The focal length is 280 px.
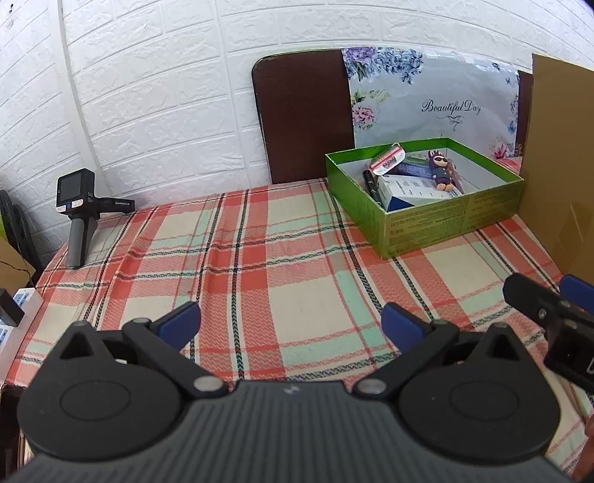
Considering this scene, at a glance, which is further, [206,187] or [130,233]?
[206,187]

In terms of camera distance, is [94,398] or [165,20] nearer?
[94,398]

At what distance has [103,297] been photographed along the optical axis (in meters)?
0.318

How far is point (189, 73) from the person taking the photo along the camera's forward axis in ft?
1.359

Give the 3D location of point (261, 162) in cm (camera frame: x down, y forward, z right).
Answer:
(-15.4, 53.5, -5.8)

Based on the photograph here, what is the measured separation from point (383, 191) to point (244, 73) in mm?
321

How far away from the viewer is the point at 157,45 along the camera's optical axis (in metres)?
0.369

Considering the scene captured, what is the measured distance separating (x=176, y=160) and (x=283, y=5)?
0.366 meters

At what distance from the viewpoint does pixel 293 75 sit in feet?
1.397

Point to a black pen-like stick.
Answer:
(371, 184)

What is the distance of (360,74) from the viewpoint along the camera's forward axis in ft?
1.390

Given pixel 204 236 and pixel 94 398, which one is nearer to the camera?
pixel 94 398

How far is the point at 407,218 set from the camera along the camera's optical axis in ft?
0.971

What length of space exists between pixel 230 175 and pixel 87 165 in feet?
1.083

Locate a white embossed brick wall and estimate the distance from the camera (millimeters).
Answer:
(167, 93), 428 millimeters

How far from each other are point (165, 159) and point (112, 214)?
0.184m

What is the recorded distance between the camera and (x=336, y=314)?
0.275 metres

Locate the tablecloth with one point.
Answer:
[297, 268]

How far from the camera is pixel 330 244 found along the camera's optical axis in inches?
14.20

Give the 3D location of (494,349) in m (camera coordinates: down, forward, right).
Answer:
(0.039, 0.073, 0.072)
